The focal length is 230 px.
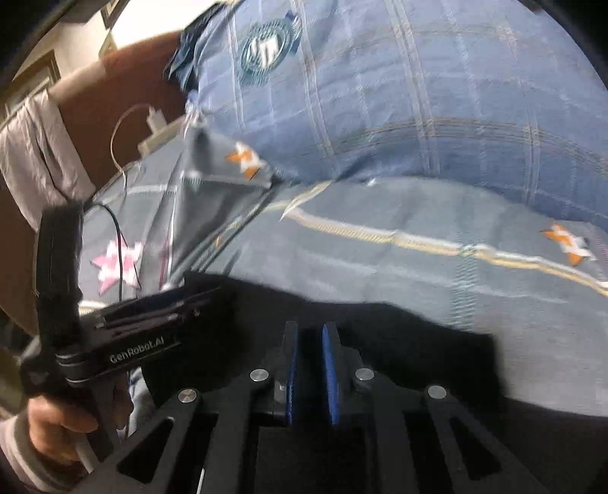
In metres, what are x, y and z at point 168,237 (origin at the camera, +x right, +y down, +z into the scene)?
(-0.187, -0.044, 0.281)

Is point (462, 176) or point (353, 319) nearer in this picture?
point (353, 319)

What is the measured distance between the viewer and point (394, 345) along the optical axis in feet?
0.39

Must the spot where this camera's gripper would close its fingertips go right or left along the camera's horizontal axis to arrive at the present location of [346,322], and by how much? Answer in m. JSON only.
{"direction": "right", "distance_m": 0.024}

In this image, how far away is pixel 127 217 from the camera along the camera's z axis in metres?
0.28

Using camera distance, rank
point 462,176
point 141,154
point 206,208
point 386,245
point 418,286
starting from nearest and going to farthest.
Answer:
point 418,286 → point 386,245 → point 462,176 → point 206,208 → point 141,154

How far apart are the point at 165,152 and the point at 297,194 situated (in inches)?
11.96

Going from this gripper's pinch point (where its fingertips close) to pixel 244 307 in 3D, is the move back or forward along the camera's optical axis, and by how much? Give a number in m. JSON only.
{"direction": "forward", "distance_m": 0.047}

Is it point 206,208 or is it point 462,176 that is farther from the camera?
point 206,208

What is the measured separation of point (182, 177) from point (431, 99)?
0.37 m

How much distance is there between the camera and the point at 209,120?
398 millimetres

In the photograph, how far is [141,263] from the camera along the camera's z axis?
10.22 inches

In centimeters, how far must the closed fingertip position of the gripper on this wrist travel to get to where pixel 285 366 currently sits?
4.9

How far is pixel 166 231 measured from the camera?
0.934 feet

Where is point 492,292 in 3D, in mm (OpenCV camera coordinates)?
(147, 18, 141)

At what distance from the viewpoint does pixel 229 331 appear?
6.50 inches

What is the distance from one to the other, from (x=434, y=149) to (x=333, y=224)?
6.96 inches

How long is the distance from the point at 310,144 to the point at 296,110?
6.4 centimetres

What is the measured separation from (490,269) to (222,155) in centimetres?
42.3

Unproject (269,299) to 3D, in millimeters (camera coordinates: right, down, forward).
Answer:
(-27, 23, 174)

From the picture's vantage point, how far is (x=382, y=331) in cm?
12.5

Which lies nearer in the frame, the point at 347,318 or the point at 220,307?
the point at 347,318

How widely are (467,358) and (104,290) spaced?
37.5 cm

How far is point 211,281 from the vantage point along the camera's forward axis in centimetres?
21.4

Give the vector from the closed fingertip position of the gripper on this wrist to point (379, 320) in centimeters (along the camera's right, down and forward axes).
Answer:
(4.2, -0.7, 0.1)

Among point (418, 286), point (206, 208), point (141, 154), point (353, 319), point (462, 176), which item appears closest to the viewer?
point (353, 319)

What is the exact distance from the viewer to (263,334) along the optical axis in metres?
0.15
